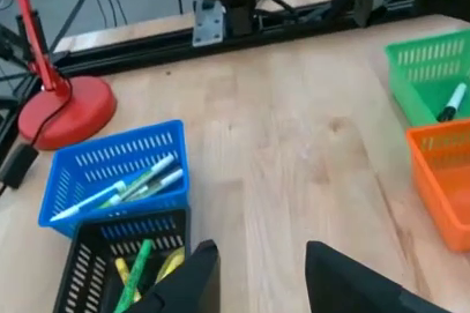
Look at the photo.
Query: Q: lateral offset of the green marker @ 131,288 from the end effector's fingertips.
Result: Left by 9.6 centimeters.
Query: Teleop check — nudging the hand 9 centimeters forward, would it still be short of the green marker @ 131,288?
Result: Yes.
